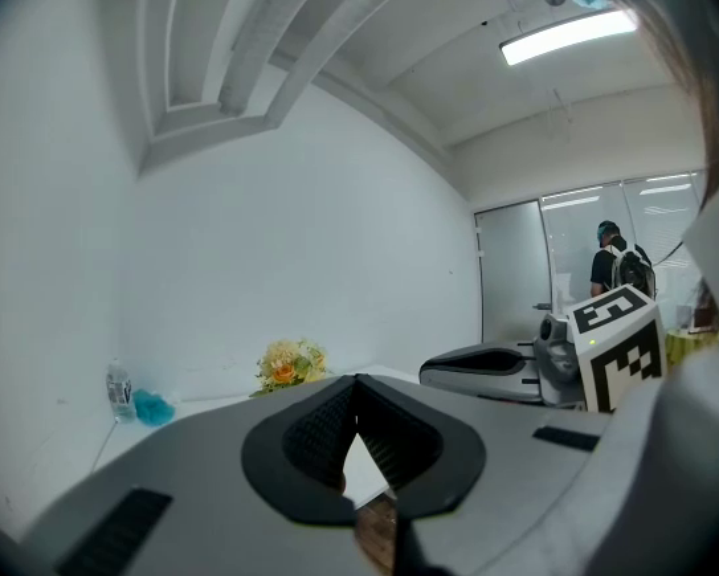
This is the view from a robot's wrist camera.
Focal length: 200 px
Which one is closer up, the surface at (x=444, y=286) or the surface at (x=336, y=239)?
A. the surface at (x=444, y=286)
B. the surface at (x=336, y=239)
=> B.
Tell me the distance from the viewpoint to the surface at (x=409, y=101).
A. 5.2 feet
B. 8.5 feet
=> A.
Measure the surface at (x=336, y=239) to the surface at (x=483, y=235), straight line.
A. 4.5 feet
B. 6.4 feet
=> B.
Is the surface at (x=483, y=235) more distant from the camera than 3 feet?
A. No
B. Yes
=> B.
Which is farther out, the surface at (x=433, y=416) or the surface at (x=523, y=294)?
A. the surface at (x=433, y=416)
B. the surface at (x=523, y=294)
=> B.
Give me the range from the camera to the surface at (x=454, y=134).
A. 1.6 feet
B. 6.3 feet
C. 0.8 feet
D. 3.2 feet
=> B.
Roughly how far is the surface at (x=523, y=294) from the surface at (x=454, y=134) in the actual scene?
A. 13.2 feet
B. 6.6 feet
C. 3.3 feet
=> B.
